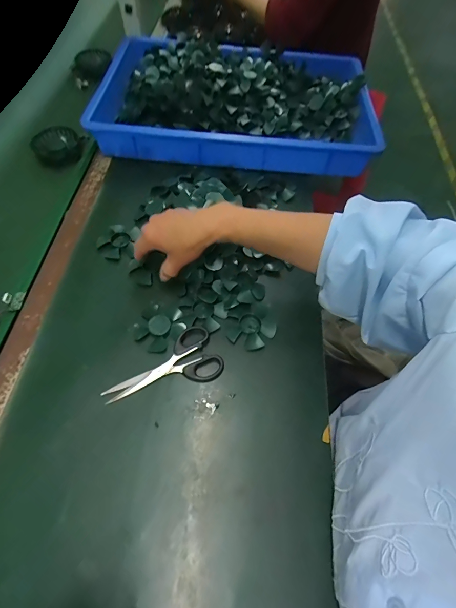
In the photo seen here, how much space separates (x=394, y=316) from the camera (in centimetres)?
32.7

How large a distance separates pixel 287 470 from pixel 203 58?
85.9 cm

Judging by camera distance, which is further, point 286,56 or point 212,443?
point 286,56

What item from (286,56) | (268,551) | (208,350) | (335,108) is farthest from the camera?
(286,56)

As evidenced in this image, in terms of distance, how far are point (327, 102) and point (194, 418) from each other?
29.39 inches

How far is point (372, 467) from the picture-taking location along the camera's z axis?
10.27 inches

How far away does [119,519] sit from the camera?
13.47 inches

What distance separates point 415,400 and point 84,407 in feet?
1.182

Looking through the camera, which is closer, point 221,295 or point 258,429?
point 258,429

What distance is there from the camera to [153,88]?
0.660m

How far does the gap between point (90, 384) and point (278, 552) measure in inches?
11.34

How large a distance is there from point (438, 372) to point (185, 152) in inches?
22.41

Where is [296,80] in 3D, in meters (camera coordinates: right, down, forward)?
(0.158, -0.512, 0.723)

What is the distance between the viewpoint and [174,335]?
44.5 cm

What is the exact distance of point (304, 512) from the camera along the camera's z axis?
1.125ft

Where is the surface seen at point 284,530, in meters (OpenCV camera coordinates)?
(0.060, 0.241, 0.336)

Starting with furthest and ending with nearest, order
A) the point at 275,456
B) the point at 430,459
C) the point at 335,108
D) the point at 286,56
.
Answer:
the point at 286,56 > the point at 335,108 > the point at 275,456 > the point at 430,459

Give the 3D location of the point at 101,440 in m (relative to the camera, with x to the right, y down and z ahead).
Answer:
(-0.150, 0.162, 0.375)

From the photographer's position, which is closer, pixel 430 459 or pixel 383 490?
pixel 430 459

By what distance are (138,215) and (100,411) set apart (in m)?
0.340

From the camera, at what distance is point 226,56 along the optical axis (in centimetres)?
76.1

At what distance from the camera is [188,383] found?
0.412 meters

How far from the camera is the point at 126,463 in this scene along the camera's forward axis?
0.365 metres
